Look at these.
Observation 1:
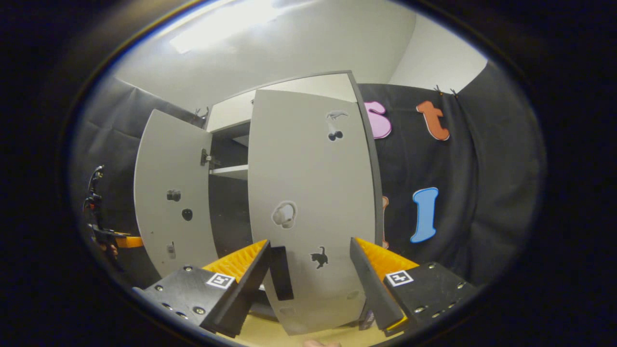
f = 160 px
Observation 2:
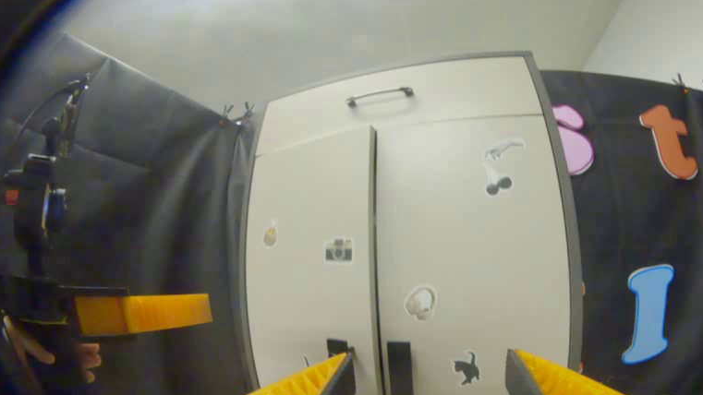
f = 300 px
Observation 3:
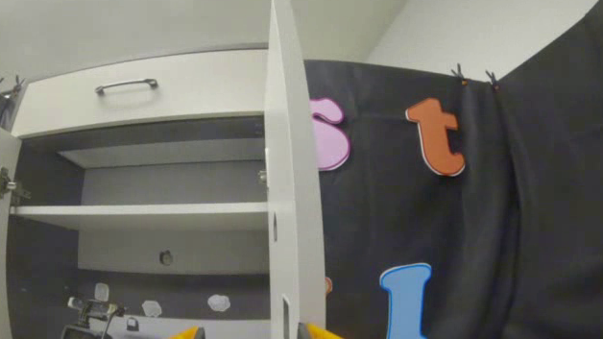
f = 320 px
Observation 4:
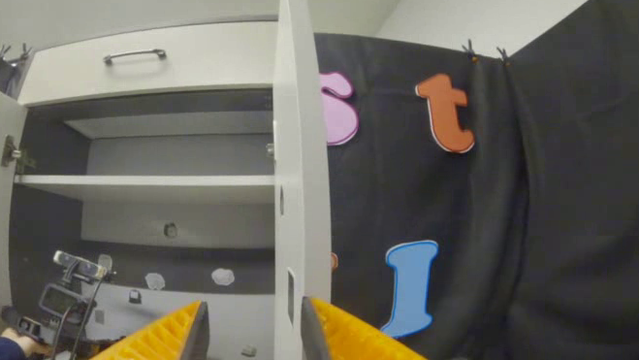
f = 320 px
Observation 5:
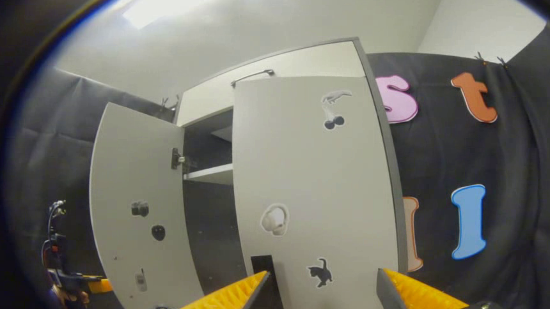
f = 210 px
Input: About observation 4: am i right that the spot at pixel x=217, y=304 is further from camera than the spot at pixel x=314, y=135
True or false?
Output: True
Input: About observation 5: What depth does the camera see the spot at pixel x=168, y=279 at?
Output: 14 inches
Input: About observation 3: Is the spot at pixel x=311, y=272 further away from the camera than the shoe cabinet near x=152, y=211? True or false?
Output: False
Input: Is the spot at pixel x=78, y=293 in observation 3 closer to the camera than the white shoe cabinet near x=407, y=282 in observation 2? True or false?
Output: False
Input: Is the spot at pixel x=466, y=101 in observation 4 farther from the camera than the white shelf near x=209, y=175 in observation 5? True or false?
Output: True
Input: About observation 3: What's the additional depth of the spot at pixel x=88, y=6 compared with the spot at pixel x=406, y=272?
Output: 18 inches
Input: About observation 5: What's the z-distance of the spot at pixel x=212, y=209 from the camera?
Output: 24 inches
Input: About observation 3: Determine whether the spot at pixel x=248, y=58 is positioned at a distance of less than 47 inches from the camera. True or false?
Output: True
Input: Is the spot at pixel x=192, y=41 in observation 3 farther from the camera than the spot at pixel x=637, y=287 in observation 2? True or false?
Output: True
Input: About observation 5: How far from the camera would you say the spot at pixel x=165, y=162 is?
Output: 19 inches
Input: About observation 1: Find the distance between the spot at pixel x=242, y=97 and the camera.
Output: 17 inches
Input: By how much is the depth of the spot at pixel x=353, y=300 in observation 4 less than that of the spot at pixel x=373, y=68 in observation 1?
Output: 21 inches
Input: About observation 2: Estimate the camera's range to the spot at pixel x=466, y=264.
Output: 13 inches
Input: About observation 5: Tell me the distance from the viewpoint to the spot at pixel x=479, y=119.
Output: 18 inches
